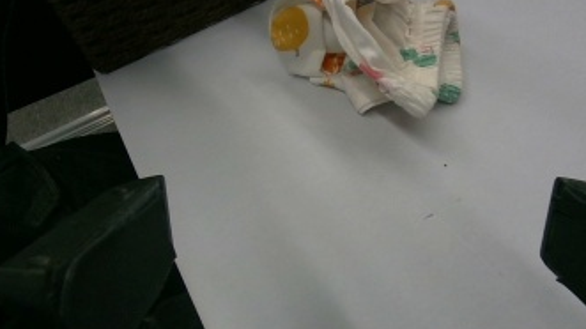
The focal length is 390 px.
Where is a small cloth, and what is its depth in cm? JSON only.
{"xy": [362, 39], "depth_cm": 21.5}
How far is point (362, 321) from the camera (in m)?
0.167
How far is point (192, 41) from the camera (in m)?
0.337
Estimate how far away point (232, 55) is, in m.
0.314
